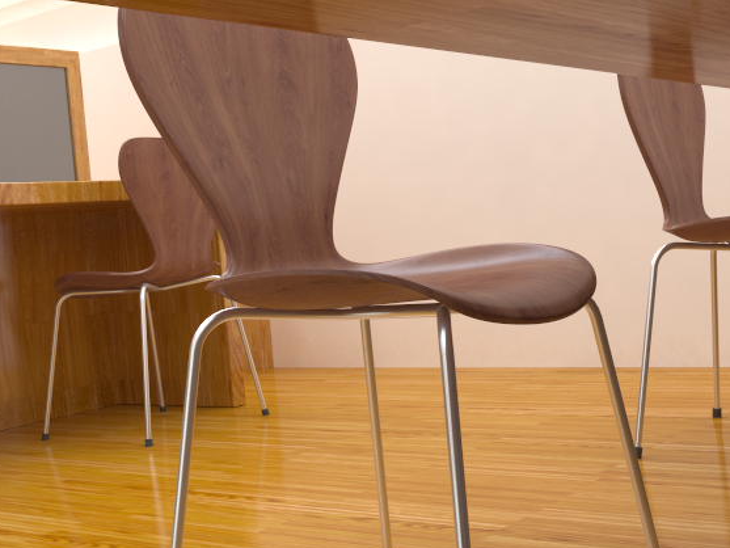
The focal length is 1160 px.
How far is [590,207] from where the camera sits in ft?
10.7

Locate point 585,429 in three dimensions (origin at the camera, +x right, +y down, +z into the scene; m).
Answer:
(0.44, 0.31, 2.35)

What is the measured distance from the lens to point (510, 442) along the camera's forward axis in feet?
7.44

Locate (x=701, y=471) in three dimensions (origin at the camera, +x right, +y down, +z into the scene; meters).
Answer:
(0.54, 0.32, 1.90)

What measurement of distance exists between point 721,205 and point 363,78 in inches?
46.0

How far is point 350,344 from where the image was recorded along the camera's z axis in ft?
12.3

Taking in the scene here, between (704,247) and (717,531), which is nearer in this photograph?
(717,531)

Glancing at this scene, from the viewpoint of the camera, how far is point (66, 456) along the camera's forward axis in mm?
2485

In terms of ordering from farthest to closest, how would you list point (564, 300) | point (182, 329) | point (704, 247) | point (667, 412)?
point (182, 329) → point (667, 412) → point (704, 247) → point (564, 300)

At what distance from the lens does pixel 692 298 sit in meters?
3.12

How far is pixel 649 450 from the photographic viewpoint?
210 cm

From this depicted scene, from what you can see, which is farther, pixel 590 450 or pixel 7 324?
pixel 7 324

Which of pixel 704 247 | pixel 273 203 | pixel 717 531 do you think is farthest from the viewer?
pixel 704 247

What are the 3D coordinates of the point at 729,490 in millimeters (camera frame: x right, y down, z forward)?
(535, 321, 1761)

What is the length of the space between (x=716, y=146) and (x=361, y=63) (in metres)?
1.13

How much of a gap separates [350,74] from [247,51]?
0.17m

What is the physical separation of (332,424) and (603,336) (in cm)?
148

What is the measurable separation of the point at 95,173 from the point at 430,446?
2500 millimetres

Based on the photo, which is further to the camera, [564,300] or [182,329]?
[182,329]

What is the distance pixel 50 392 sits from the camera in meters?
2.75

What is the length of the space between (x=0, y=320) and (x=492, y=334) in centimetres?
141

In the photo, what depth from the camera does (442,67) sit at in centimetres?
349

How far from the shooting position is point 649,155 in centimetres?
207
